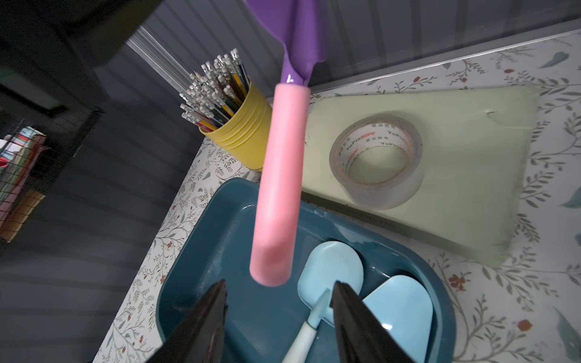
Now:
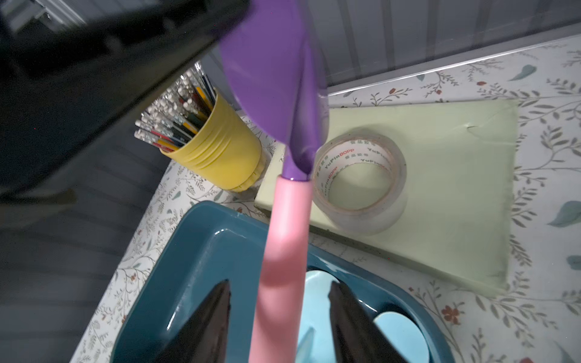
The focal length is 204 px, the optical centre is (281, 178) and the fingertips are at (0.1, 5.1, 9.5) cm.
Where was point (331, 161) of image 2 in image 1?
[352, 143]
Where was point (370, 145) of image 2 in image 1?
[390, 128]
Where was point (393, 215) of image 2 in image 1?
[408, 192]
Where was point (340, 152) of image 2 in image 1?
[361, 135]
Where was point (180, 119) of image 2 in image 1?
[220, 102]
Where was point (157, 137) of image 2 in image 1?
[200, 118]
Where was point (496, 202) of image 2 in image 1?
[507, 181]
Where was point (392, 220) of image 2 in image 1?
[406, 196]
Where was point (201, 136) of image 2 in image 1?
[236, 118]
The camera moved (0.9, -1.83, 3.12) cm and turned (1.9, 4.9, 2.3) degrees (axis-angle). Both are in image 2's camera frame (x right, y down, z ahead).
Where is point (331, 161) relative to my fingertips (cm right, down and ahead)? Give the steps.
Same point in image 1: (352, 143)
Lens distortion: small, but non-square pixels can throw off triangulation
Estimated depth ~ 24.1 cm
Right of the camera ~ 5.9 cm
Down from the camera ~ -1.8 cm
Offset = (right, down, depth) - fingertips = (5.9, -1.8, 24.1) - (0.1, 5.1, 9.5) = (5.8, -6.9, 14.6) cm
Is that point where the fingertips would close? no
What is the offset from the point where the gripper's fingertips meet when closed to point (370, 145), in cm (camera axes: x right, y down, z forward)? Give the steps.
Same point in image 1: (390, 128)
Lens distortion: small, but non-square pixels can throw off triangulation
Estimated depth ~ 22.4 cm
Right of the camera ~ 9.8 cm
Down from the camera ~ -3.4 cm
Offset = (right, down, depth) - fingertips = (9.8, -3.4, 22.4) - (0.1, 5.1, 9.5) = (9.7, -8.5, 12.9) cm
Is that point where the fingertips would close? no
